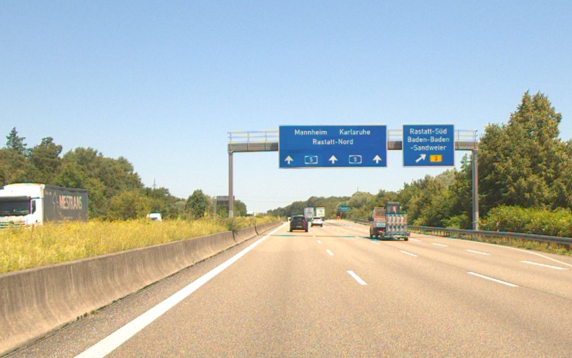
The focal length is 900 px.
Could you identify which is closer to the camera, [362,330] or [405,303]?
[362,330]

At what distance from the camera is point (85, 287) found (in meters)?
14.2

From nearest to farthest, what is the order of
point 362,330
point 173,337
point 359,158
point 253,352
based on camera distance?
point 253,352, point 173,337, point 362,330, point 359,158

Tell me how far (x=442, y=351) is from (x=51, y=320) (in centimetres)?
504

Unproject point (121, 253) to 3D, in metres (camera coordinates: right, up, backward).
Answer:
(-3.19, -1.37, -17.63)

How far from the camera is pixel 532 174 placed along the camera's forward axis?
7863cm

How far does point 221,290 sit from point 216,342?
311 inches

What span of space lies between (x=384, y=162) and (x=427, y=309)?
201 ft

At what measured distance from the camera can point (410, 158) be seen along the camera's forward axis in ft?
251

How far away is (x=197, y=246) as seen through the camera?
3129 centimetres

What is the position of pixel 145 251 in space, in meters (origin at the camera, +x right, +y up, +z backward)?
(-3.17, -1.55, -20.51)

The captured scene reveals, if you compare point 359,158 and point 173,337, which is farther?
point 359,158

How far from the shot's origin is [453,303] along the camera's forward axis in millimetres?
16705

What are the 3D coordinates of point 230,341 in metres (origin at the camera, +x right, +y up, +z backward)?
(-0.69, -1.94, -11.25)

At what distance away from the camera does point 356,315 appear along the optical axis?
14556 mm

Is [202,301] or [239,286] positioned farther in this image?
[239,286]

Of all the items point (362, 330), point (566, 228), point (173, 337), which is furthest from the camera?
point (566, 228)

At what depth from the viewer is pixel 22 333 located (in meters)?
10.5

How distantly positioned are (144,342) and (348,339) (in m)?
2.57

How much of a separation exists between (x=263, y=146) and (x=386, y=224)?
547 inches

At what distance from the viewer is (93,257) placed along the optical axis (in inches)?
619

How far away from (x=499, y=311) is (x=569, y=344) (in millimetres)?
4280

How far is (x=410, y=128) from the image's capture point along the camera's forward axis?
7673 cm
